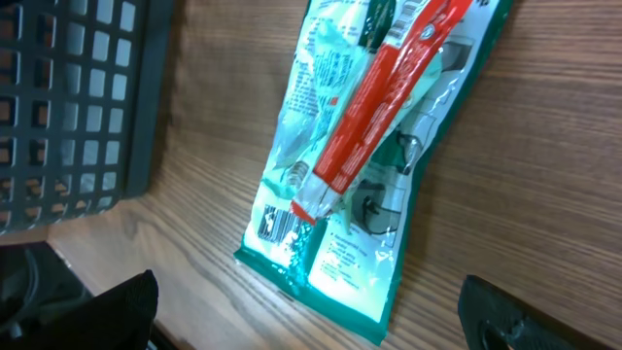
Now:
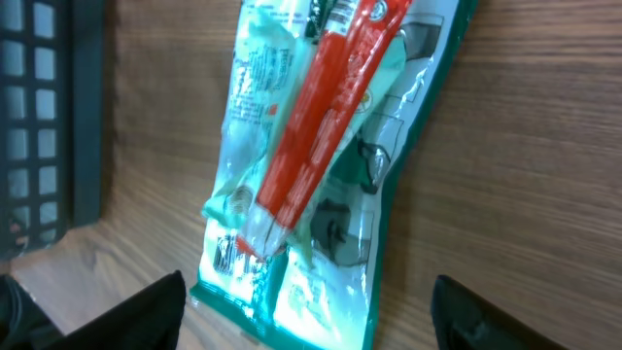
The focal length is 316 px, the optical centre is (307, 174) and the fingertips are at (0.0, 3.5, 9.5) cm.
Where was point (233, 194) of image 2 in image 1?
[291, 168]
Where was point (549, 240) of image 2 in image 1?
[546, 220]
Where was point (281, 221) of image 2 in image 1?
[335, 188]
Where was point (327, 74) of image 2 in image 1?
[382, 76]
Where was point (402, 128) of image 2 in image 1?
[434, 124]
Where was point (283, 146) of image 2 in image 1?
[340, 129]
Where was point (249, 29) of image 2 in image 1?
[314, 37]
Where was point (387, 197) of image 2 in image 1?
[416, 179]
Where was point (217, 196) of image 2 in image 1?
[274, 170]
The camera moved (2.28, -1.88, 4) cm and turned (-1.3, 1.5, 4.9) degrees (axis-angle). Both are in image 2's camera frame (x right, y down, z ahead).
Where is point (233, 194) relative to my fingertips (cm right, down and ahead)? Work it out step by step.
Match in image 1: (291, 168)
Lens distortion: small
With the camera's turn undone = (291, 168) rotated by (1.3, -1.5, -4.9) degrees = (282, 163)
Disparity in x = 282 - 233 = 49 px
Pixels from centre = 282 - 307 = -25 px
Depth = (focal length * move right - pixels from centre * move ahead) / disparity = (316 * 2.28 - (-25) * 4) / 49 = (720.48 - (-100)) / 49 = 820.48 / 49 = 16.7 cm
Right of the camera = (x - centre x) * depth / focal length = (233 - 307) * 16.7 / 316 = -3.9 cm
Down from the camera = (y - centre y) * depth / focal length = (194 - 174) * 16.7 / 316 = 1.1 cm
From the fingertips = (right, down, depth) - fingertips = (-3.9, 1.1, 16.7) - (0.0, 3.5, 9.5) = (-3.9, -2.4, 7.2) cm
Would the fingertips close on that exact spot? no
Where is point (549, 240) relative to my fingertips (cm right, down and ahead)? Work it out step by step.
Match in image 1: (546, 220)
Lens distortion: small
With the camera's turn undone = (546, 220) rotated by (1.3, -1.5, -4.9) degrees = (535, 192)
Disparity in y = 192 - 240 = -48 px
Pixels from centre = 192 - 174 = 18 px
Depth = (focal length * move down - pixels from centre * move ahead) / disparity = (316 * (-1.88) - 18 * 4) / (-48) = (-594.08 - 72) / (-48) = -666.08 / (-48) = 13.9 cm
Right of the camera ≈ 10.8 cm
Down from the camera ≈ 3.0 cm
From the fingertips = (right, down, depth) - fingertips = (10.8, 3.0, 13.9) - (0.0, 3.5, 9.5) = (10.8, -0.5, 4.4) cm
Would the fingertips close on that exact spot? no
